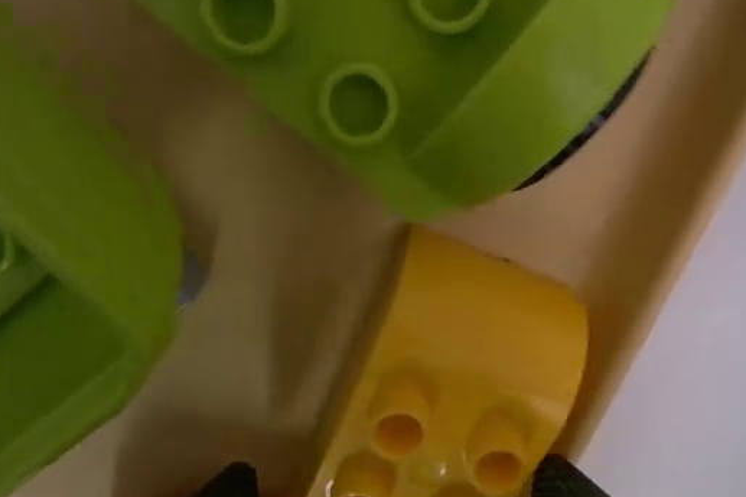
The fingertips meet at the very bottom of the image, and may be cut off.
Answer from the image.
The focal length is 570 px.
The side offset from the fingertips to the yellow curved block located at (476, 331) works out to 0.4 in right.
Judging by the wrist camera, the tool tip reaches alignment with the yellow curved block by moving up.
